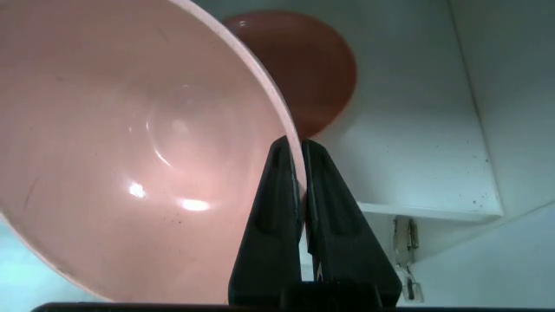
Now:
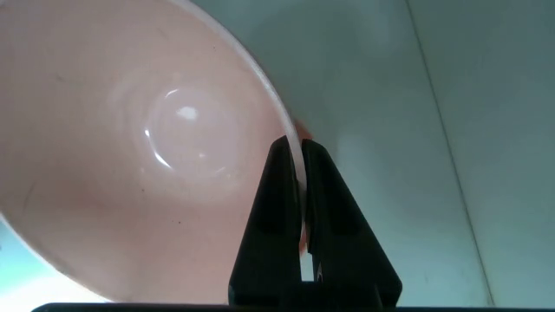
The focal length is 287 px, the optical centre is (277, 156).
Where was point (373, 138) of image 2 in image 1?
[397, 50]
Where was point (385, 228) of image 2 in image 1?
[406, 115]
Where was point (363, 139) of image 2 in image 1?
[388, 51]
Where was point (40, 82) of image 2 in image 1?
out of view
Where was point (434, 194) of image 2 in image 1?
[448, 92]
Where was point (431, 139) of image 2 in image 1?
[449, 51]
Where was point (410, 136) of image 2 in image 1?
[430, 49]
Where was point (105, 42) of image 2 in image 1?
out of view
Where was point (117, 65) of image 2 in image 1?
out of view
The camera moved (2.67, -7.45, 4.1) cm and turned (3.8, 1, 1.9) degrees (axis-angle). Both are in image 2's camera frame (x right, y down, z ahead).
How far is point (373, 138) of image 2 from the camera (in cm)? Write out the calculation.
Same point in image 1: (397, 50)
Lens distortion: small
Without the rotation = (397, 50) rotated by (-3.8, -1, -1.9) degrees = (385, 68)
Disparity in y = 68 − 138 = -70 px
Pixels from centre = 68 − 156 = -88 px
Depth = (focal length × move down − pixels from centre × move ahead) / disparity = (287 × (-7.45) − (-88) × 4.1) / (-70) = (-2138.15 − (-360.8)) / (-70) = -1777.35 / (-70) = 25.4 cm
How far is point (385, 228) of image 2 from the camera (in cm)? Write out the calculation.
Same point in image 1: (406, 115)
Lens distortion: small
Without the rotation = (406, 115) rotated by (-3.8, -1, -1.9) degrees = (398, 130)
Disparity in y = 130 − 228 = -98 px
Pixels from centre = 130 − 156 = -26 px
Depth = (focal length × move down − pixels from centre × move ahead) / disparity = (287 × (-7.45) − (-26) × 4.1) / (-98) = (-2138.15 − (-106.6)) / (-98) = -2031.55 / (-98) = 20.7 cm
